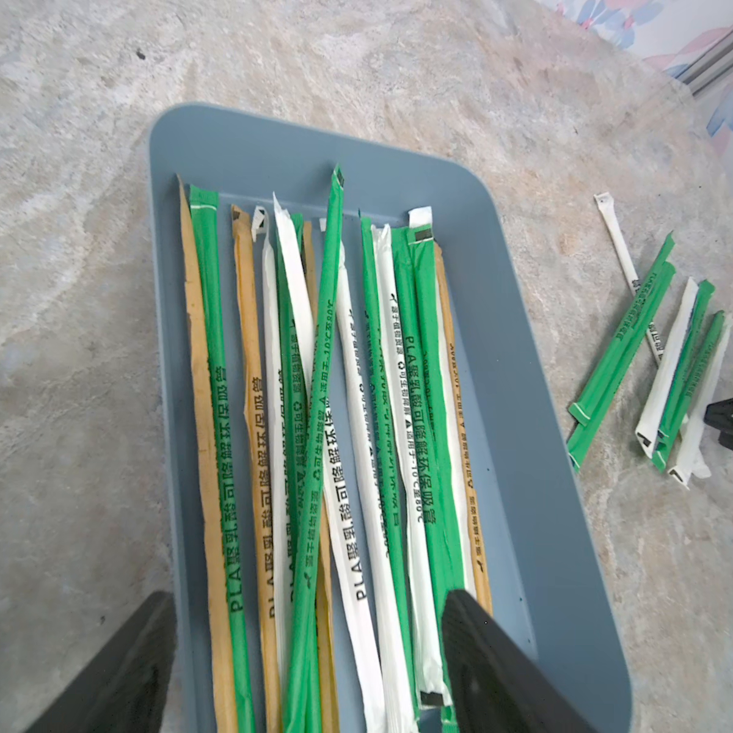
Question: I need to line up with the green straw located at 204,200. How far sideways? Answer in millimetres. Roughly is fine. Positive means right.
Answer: -52

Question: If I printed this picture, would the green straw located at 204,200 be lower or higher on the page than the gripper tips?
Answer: higher

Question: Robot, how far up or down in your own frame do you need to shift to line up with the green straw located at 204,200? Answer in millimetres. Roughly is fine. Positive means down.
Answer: -68

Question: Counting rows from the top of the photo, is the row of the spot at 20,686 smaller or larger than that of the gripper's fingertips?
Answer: larger

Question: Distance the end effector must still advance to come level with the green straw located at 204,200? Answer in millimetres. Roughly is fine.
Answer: 148

